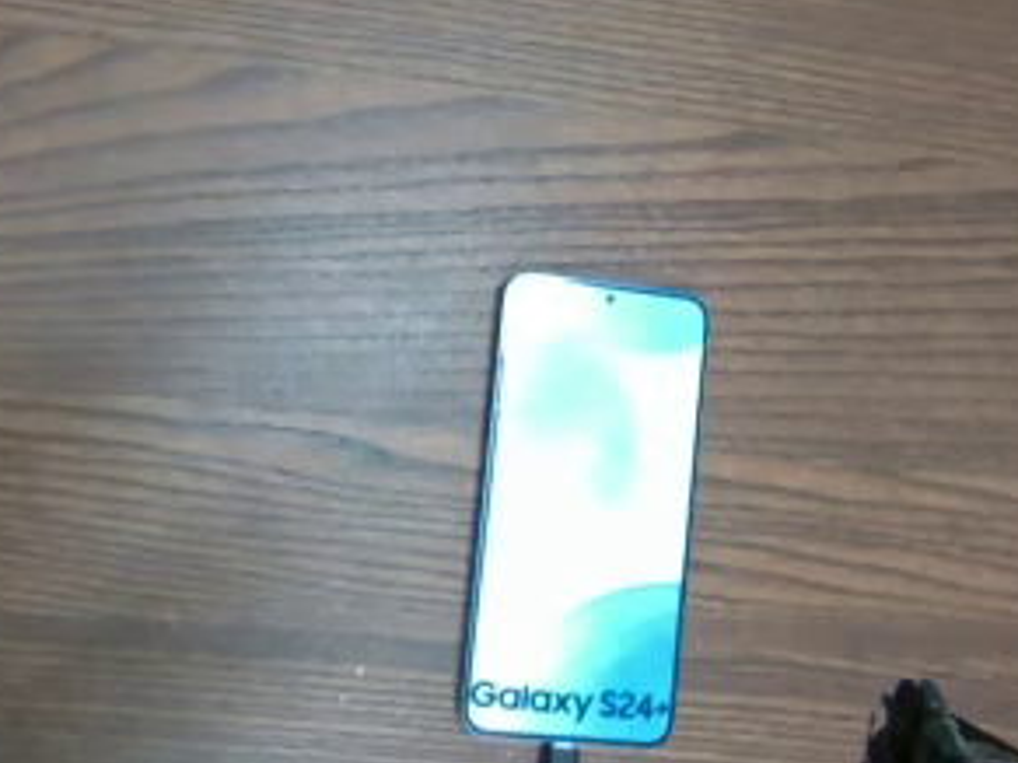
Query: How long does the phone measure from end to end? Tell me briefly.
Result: Roughly 15.8 cm at its longest.
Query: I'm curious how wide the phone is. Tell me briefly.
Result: Approximately 7.4 cm.
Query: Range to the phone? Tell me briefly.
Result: Estimated at 40.0 cm.
